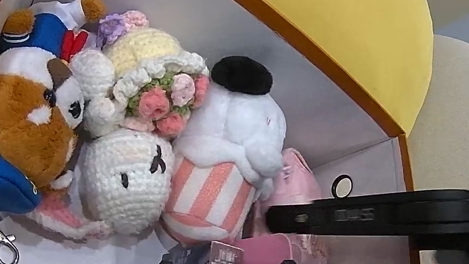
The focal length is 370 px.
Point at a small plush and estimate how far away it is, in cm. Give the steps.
Position in the image: (229, 144)
Endpoints: (182, 243), (271, 74)
Span in the image = √((271 − 182)² + (243 − 74)²) = 191 px
Real span ≈ 11.0 cm
Distance = focal length × real span ÷ span in the image = 370 × 11.0 ÷ 191 = 21.3 cm
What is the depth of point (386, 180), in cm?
26.6
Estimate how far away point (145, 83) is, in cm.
16.2
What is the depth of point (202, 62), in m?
0.18
